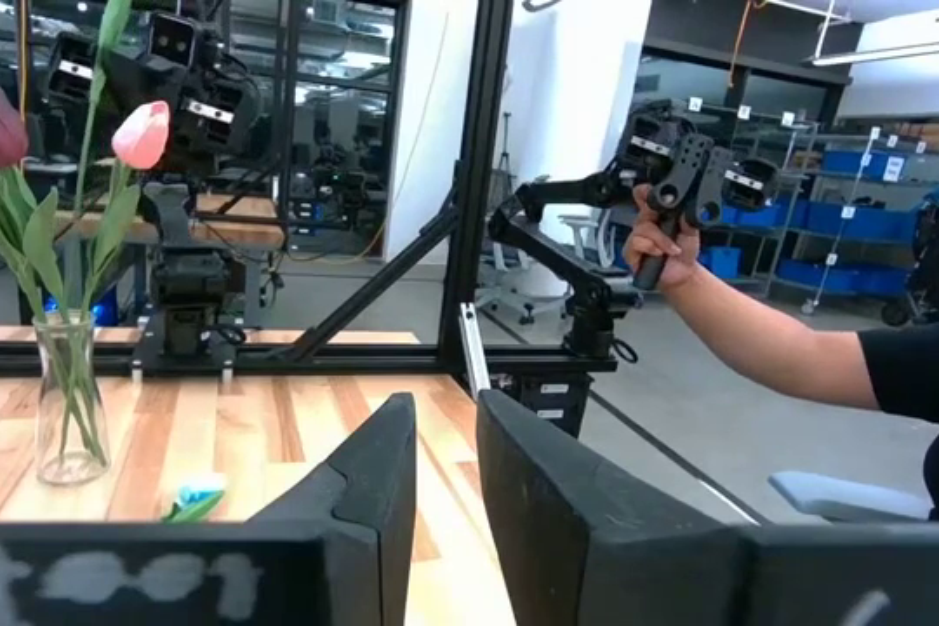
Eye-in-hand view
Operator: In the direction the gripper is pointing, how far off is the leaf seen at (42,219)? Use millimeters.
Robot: 280 millimeters.
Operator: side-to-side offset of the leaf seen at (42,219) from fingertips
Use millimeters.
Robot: 253 millimeters left.
